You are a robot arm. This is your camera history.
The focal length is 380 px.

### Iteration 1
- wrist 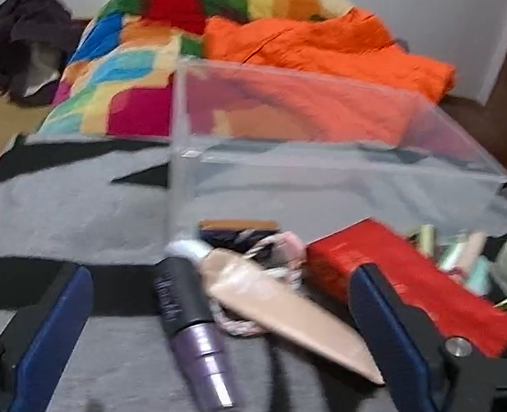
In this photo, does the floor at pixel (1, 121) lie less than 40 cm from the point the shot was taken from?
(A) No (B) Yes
A

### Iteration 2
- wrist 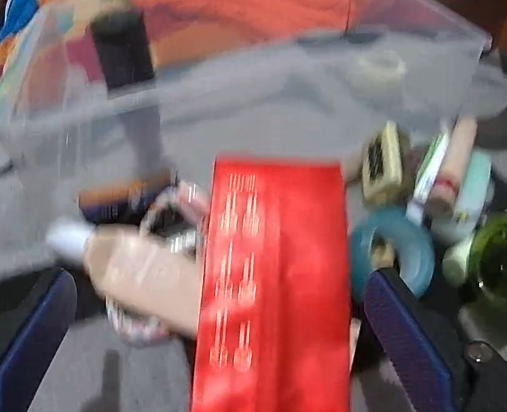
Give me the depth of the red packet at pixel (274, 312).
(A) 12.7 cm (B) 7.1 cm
A
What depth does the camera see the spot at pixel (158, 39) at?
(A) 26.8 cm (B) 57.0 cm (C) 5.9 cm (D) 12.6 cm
A
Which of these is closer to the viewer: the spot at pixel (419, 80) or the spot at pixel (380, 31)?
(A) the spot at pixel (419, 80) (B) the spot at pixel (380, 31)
A
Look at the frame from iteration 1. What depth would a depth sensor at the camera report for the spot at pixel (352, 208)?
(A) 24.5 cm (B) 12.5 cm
A
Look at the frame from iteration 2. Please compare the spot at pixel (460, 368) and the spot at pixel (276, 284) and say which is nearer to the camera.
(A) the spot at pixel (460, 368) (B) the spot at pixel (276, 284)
A
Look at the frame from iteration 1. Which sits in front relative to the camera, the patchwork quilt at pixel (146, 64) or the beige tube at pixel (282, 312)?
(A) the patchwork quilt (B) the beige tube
B
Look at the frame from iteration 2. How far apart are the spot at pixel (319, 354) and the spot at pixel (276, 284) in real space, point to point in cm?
2.9 cm
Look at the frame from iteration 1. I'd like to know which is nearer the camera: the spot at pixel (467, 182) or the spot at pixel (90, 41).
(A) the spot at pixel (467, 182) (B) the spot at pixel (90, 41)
A
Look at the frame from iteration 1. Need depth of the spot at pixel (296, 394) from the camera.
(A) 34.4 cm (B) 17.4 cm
B
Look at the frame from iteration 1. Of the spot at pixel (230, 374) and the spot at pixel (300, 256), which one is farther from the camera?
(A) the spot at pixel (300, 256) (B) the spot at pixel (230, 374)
A
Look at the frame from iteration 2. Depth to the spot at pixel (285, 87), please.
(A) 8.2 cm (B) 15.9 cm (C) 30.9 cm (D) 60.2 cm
B
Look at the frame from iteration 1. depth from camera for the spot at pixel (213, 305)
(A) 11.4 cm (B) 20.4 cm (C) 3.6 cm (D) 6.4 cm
B
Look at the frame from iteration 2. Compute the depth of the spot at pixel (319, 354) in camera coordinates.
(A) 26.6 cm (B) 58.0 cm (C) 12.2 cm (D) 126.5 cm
C
